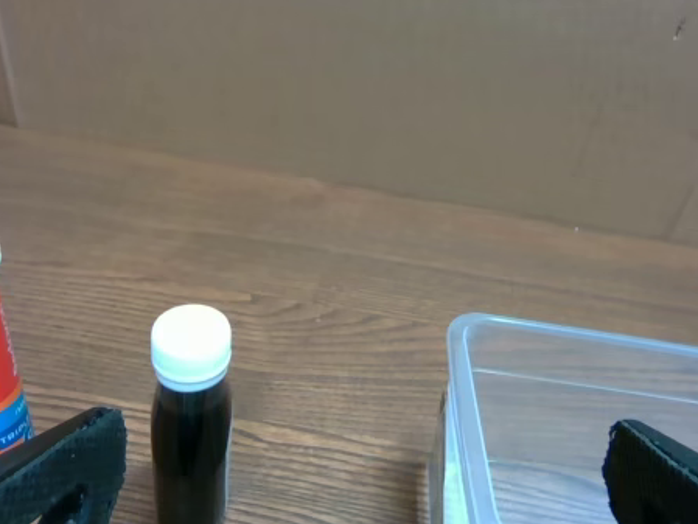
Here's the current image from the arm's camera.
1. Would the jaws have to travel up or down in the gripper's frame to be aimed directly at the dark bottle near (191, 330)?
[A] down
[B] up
A
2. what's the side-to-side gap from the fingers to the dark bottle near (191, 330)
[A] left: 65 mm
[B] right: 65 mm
A
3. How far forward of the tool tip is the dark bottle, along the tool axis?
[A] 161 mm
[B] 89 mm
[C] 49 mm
B
